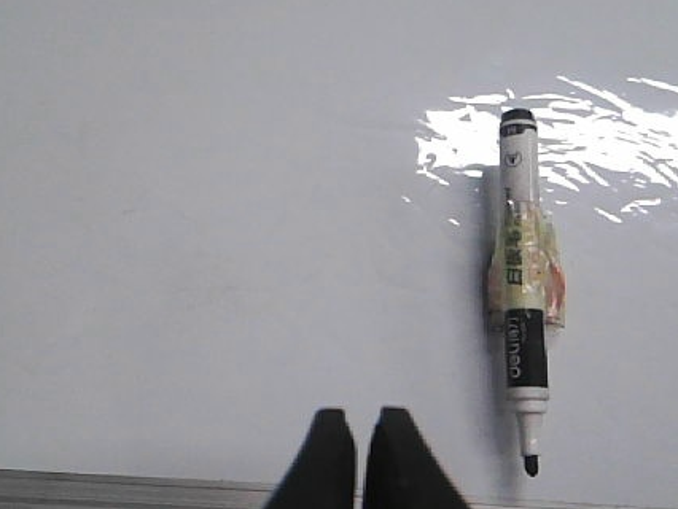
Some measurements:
<question>what depth is the spot at pixel column 214, row 377 at
Answer in a sentence.</question>
<answer>The depth is 30.0 centimeters.</answer>
<question>I want to know how far the spot at pixel column 132, row 458 is from the camera. Answer in a sentence.</question>
<answer>The depth is 29.0 centimeters.</answer>
<question>From the camera, how far is the spot at pixel column 588, row 104? Tell me briefly.</question>
<answer>About 34.0 centimeters.</answer>
<question>Estimate the camera's range to the spot at pixel column 69, row 336. Tell me briefly.</question>
<answer>Close to 30.6 centimeters.</answer>
<question>Can you tell how far the spot at pixel column 272, row 501 is from the camera? Answer in a sentence.</question>
<answer>It's roughly 8.7 centimeters from the lens.</answer>
<question>Need depth of the spot at pixel column 109, row 188 from the camera. Answer in a sentence.</question>
<answer>It's 32.7 centimeters away.</answer>
<question>How far into the scene is the spot at pixel column 616, row 485, counting from the camera? Answer in a sentence.</question>
<answer>I'd estimate 28.7 centimeters.</answer>
